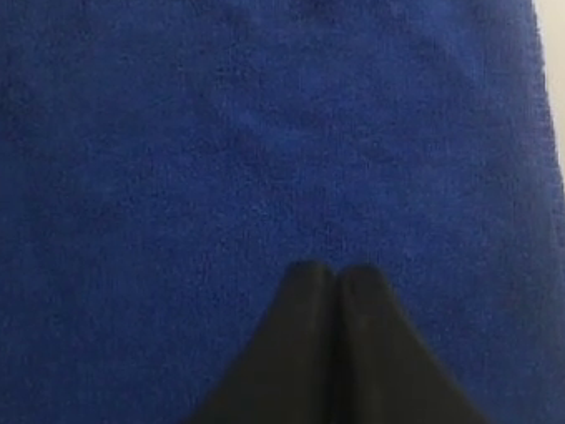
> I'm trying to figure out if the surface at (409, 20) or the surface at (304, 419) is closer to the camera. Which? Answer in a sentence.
Of the surface at (409, 20) and the surface at (304, 419), nearest the camera position is the surface at (304, 419).
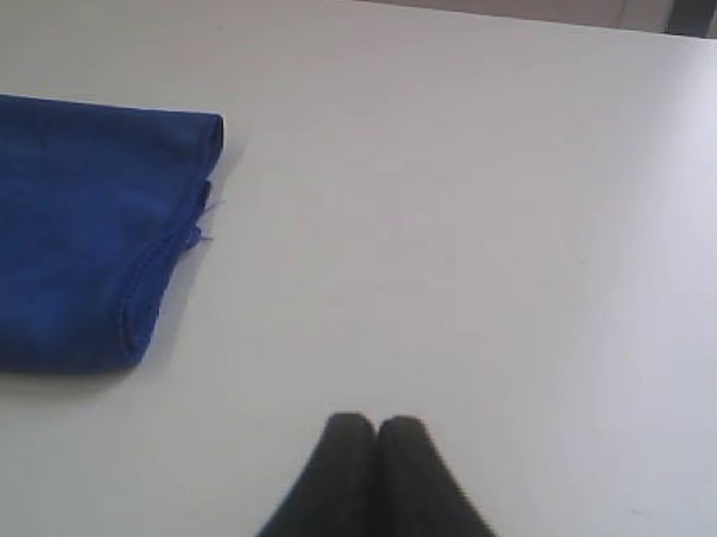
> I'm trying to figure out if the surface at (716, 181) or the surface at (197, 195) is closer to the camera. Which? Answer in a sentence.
Of the surface at (716, 181) and the surface at (197, 195), nearest the camera position is the surface at (197, 195).
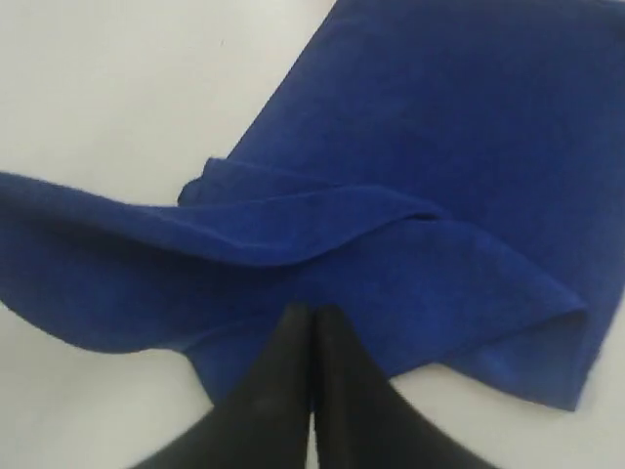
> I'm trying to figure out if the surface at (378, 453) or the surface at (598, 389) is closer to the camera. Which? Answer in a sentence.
Of the surface at (378, 453) and the surface at (598, 389), nearest the camera position is the surface at (378, 453).
